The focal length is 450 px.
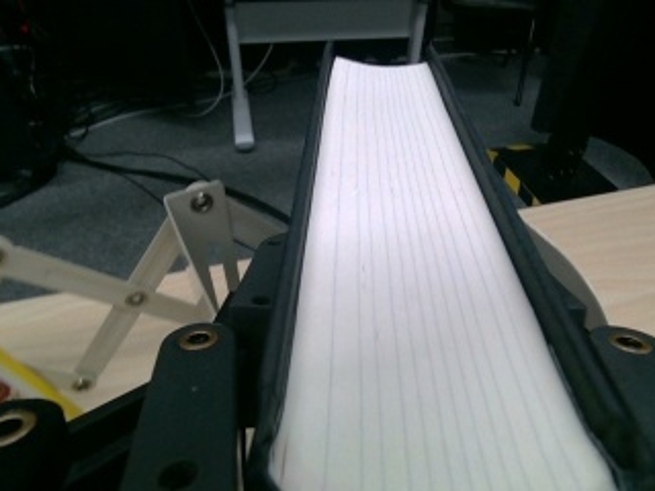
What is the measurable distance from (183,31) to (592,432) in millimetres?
1727

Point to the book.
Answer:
[396, 205]

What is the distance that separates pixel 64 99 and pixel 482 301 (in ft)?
6.615

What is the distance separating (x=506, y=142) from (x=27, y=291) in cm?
160.0

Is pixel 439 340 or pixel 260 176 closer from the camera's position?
pixel 439 340

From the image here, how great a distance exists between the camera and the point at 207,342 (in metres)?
0.071

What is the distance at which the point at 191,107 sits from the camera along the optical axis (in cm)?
185.7

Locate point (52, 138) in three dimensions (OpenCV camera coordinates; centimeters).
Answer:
(-91.2, -35.7, 150.8)

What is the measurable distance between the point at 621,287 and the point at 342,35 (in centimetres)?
171.2

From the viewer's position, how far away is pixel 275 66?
2.088 meters

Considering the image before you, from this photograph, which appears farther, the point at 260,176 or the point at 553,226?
the point at 260,176

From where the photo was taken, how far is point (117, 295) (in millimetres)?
198

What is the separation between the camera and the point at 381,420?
0.207ft

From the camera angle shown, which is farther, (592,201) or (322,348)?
(592,201)

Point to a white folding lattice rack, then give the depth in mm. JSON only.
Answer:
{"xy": [119, 297], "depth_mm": 199}

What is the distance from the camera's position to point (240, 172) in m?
1.524

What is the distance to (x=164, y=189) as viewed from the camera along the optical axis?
145.5cm

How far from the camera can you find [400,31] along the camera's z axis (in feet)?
5.949

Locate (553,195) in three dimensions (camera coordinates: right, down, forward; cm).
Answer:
(72.0, -15.9, 137.8)
